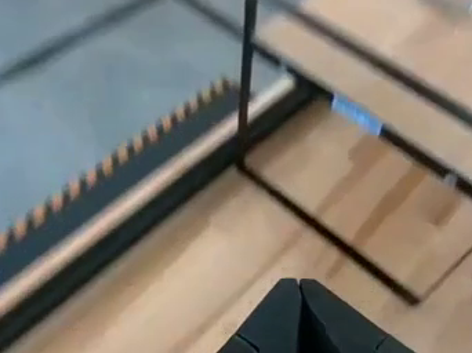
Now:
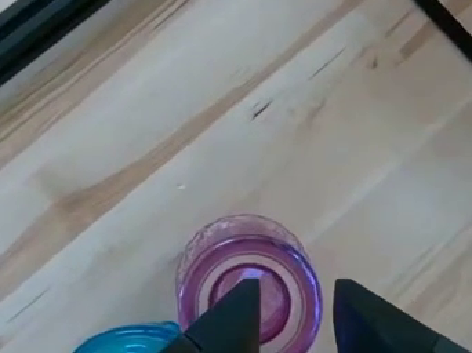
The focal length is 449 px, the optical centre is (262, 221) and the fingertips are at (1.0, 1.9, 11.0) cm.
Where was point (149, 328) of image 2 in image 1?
out of view
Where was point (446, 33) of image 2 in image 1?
[355, 261]
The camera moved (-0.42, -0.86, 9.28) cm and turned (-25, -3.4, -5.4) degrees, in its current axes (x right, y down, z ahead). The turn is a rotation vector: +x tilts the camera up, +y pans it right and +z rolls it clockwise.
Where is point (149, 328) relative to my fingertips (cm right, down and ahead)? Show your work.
In image 1: out of view, so can't triangulate
Depth by eye ≈ 17.3 cm
Right of the camera = (x − centre x) × depth / focal length = (149 − 262) × 17.3 / 449 = -4.4 cm
Down from the camera = (y − centre y) × depth / focal length = (328 − 221) × 17.3 / 449 = 4.1 cm
Offset = (right, down, depth) − fingertips = (-4.4, 4.1, 17.3) − (1.0, 1.9, 11.0) = (-5.4, 2.2, 6.3) cm
If I closed now, would that point be between the fingertips? no
